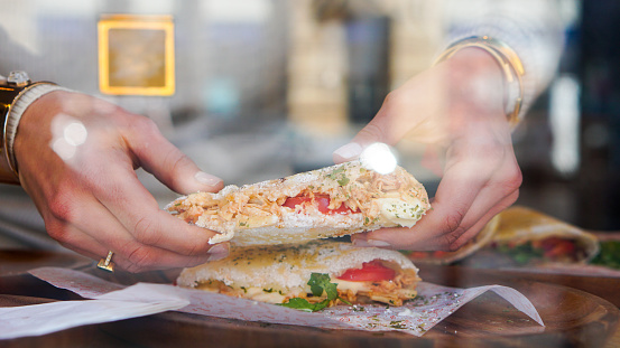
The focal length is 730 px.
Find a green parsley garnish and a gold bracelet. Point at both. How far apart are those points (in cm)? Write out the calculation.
Green parsley garnish: at (316, 291), depth ≈ 45.0 cm
Gold bracelet: at (505, 64), depth ≈ 43.0 cm
Gap in the image plane ≈ 17.7 cm
Depth gap = 45.0 - 43.0 = 2.0 cm
Total distance = sqrt(gap in the image plane^2 + depth gap^2) = sqrt(17.7^2 + 2.0^2) = 17.8 cm
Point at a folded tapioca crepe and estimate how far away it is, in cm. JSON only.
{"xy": [307, 206], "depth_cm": 40.7}
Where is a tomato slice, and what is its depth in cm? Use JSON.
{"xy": [320, 204], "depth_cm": 40.8}
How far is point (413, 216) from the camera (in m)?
0.401
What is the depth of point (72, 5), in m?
0.437
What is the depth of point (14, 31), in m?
0.442
